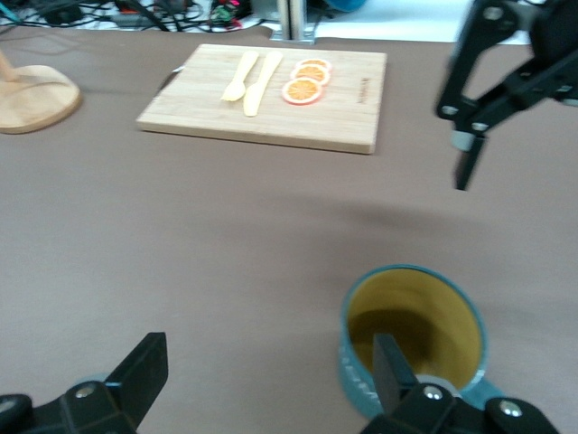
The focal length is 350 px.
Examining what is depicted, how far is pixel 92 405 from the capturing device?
0.10 metres

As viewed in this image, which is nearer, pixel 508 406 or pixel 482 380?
pixel 508 406

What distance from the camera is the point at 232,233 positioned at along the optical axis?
37.4 cm

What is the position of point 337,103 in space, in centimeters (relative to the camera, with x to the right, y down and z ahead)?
(6.3, -16.3, 48.5)

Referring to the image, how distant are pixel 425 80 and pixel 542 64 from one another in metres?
0.38

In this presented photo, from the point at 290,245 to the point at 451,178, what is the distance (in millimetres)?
206

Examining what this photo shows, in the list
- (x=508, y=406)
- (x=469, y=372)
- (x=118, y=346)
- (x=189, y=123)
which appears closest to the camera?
(x=508, y=406)

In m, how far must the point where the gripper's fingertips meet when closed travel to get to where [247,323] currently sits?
0.15

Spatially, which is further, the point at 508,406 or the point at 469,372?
the point at 469,372

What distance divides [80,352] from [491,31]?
381 millimetres

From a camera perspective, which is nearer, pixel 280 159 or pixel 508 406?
pixel 508 406

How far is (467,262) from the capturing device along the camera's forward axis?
0.34m

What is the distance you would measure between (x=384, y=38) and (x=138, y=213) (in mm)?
542

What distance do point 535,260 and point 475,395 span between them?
0.497ft

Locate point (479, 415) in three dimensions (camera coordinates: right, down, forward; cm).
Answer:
(5.5, 5.7, 10.1)

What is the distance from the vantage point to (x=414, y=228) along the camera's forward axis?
364mm

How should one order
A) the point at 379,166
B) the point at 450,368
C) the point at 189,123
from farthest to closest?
1. the point at 189,123
2. the point at 379,166
3. the point at 450,368

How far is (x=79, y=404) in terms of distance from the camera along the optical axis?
0.10 metres

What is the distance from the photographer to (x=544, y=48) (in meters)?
0.19

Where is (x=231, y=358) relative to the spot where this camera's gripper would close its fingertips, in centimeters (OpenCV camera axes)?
(-4.0, 5.2, 12.6)

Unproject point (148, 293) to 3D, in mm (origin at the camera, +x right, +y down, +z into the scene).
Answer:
(-137, 69, 334)

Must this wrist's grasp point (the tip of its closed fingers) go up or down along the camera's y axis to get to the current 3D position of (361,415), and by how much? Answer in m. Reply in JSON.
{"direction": "down", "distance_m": 0.082}

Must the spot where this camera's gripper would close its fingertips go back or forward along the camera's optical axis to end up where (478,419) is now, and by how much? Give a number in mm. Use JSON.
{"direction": "back", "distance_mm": 65}

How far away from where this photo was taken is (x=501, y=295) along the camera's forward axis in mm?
311

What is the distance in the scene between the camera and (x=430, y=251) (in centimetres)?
34.5

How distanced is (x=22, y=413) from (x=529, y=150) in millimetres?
514

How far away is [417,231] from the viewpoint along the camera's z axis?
0.36 m
